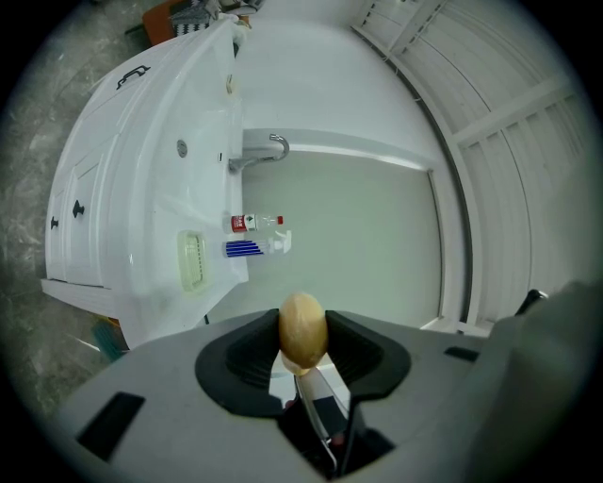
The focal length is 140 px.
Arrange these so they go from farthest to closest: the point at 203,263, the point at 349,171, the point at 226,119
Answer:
the point at 349,171
the point at 226,119
the point at 203,263

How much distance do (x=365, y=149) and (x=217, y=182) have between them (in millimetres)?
1025

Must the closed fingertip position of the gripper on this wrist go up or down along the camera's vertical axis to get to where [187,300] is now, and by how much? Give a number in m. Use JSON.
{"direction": "down", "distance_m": 0.060}

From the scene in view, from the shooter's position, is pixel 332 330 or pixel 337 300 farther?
pixel 337 300

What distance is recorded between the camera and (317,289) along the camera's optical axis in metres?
0.84

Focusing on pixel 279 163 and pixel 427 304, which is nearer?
pixel 279 163

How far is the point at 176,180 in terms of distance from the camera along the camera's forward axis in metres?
0.36

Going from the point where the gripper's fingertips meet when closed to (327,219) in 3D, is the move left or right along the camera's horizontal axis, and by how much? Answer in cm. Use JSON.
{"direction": "right", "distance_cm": 15.8}

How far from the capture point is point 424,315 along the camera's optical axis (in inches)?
40.90

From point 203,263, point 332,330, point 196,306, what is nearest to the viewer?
point 332,330

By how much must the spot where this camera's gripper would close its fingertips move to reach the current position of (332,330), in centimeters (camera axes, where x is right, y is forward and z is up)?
(1.3, -2.7, -0.6)

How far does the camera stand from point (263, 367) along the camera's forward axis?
0.236 ft

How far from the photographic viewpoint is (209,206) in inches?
17.55

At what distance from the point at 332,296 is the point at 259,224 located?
2.105 feet

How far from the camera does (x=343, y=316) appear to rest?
0.271 feet

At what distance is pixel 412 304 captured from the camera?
3.282ft

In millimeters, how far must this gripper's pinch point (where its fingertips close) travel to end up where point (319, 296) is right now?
794

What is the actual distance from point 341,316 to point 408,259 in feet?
4.15

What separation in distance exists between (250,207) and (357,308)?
95.8 centimetres

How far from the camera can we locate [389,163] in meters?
1.03

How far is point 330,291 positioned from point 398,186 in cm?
102.2

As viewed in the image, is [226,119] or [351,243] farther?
[351,243]

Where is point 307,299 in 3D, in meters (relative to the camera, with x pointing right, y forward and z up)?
(0.005, 0.096, -0.042)

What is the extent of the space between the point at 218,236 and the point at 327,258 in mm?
621

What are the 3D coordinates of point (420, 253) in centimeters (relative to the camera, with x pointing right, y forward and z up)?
(106.4, 104.4, -11.5)

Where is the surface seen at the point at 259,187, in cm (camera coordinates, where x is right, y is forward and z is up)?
(-24.4, 79.5, 31.5)

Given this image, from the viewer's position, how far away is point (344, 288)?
87.3 cm
